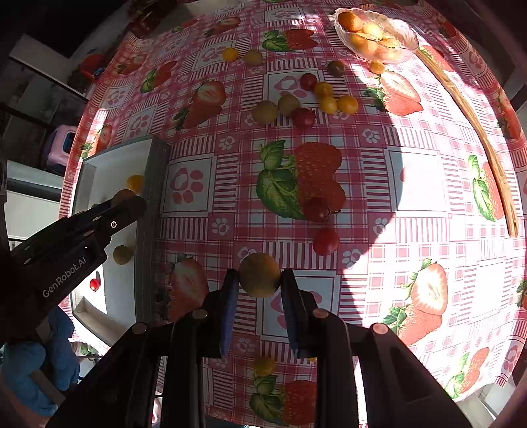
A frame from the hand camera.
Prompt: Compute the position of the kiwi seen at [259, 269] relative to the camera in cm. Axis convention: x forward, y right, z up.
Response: (11.1, 0.0, -2.5)

